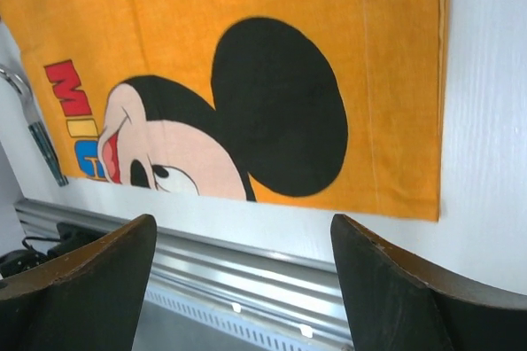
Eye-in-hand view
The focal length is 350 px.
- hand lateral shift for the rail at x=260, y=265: right: 15mm
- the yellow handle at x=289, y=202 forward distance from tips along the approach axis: can't see any yellow handle
